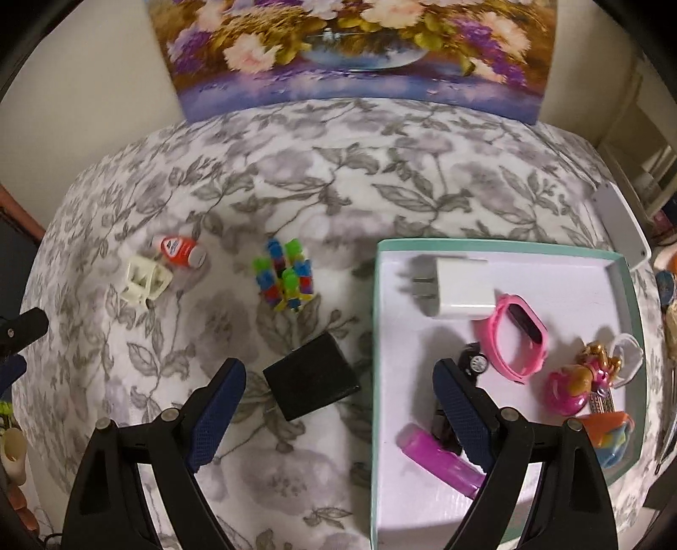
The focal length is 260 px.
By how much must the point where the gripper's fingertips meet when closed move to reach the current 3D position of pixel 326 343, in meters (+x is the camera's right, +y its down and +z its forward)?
(-0.008, -0.004, 0.027)

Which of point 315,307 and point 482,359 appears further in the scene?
point 315,307

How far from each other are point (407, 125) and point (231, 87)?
271mm

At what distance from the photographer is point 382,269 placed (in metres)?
0.193

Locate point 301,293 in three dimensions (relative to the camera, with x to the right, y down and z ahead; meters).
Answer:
(-0.025, 0.002, 0.180)

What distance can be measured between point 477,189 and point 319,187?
15.9cm

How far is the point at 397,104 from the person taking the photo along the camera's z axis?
11.12 inches

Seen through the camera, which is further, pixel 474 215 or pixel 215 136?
pixel 215 136

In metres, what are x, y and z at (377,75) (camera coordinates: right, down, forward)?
(0.055, -0.295, 0.263)

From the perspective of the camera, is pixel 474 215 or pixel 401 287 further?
pixel 474 215

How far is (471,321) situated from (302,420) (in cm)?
14.1

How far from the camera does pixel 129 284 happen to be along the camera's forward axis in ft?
0.636

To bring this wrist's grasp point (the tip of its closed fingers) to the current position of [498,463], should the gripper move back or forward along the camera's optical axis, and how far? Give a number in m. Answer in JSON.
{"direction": "back", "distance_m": 0.082}

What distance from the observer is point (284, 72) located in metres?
0.265

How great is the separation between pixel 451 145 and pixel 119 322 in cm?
41.8

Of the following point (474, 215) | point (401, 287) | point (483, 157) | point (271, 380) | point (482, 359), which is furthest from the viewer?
point (483, 157)

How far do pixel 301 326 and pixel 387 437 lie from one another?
101 mm

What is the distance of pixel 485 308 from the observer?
0.502 feet

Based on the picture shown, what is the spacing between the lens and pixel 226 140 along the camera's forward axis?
0.288 m

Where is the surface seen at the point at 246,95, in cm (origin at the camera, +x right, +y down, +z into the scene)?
(-13.9, -29.9, 29.6)

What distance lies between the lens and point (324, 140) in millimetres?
261

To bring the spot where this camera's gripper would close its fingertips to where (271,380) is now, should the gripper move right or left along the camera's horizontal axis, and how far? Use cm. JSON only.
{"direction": "left", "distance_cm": 4.2}

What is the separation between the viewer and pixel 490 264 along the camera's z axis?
0.614ft

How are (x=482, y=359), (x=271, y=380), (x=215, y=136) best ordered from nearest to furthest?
(x=482, y=359), (x=271, y=380), (x=215, y=136)

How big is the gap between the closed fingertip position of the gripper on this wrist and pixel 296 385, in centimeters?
3.9

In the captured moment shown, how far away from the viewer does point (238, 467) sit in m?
0.152

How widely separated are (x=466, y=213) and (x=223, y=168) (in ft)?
0.886
